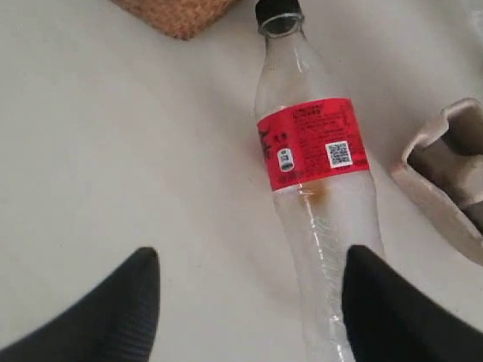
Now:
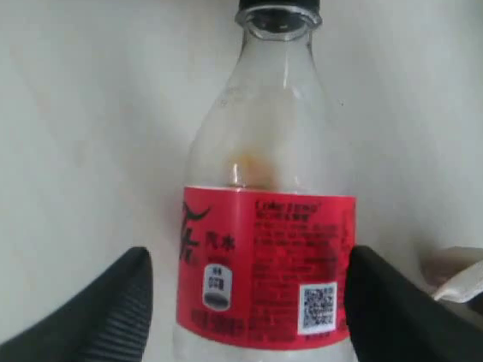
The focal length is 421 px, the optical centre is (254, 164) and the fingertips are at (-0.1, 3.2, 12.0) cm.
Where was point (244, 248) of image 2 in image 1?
[292, 136]
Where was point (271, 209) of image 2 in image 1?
[299, 112]
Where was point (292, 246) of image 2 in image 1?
[316, 127]
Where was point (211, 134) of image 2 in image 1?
[262, 94]
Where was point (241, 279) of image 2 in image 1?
[295, 150]
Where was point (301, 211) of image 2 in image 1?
[315, 109]
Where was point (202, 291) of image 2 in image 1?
[279, 165]
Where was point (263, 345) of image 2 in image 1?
[315, 177]
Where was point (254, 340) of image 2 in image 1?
[310, 176]
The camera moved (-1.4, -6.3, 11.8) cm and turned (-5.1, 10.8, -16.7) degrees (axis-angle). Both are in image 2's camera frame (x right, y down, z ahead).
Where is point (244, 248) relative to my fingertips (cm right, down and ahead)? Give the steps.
Match in image 1: (292, 136)
Lens distortion: small
Corrected for the turn = (292, 136) rotated by (5.1, -10.8, 16.7) degrees = (225, 99)
Shift in y = 99 - 248 = -149 px
Pixels from centre = 99 - 164 = -65 px
Depth = (focal length × move down - pixels from centre × move ahead) / shift = (421 × (-6.3) - (-65) × 11.8) / (-149) = (-2652.3 - (-767)) / (-149) = -1885.3 / (-149) = 12.7 cm
Right of the camera = (x - centre x) × depth / focal length = (244 - 254) × 12.7 / 421 = -0.3 cm
Down from the camera = (y - centre y) × depth / focal length = (248 - 164) × 12.7 / 421 = 2.5 cm
Offset = (right, down, depth) - fingertips = (-0.3, 2.5, 12.7) - (-0.1, 3.2, 12.0) = (-0.2, -0.7, 0.7) cm
Between the fingers? maybe
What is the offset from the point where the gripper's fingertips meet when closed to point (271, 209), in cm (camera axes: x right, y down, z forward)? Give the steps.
Match in image 1: (299, 112)
Lens distortion: small
Corrected for the turn = (299, 112) rotated by (5.1, -10.8, 16.7) degrees = (239, 78)
Shift in y = 78 - 209 = -131 px
Pixels from centre = 78 - 164 = -86 px
Depth = (focal length × move down - pixels from centre × move ahead) / shift = (421 × (-6.3) - (-86) × 11.8) / (-131) = (-2652.3 - (-1014.8)) / (-131) = -1637.5 / (-131) = 12.5 cm
Right of the camera = (x - centre x) × depth / focal length = (271 - 254) × 12.5 / 421 = 0.5 cm
Down from the camera = (y - centre y) × depth / focal length = (209 - 164) × 12.5 / 421 = 1.3 cm
Offset = (right, down, depth) - fingertips = (0.5, 1.3, 12.5) - (-0.1, 3.2, 12.0) = (0.6, -1.9, 0.5) cm
Between the fingers? maybe
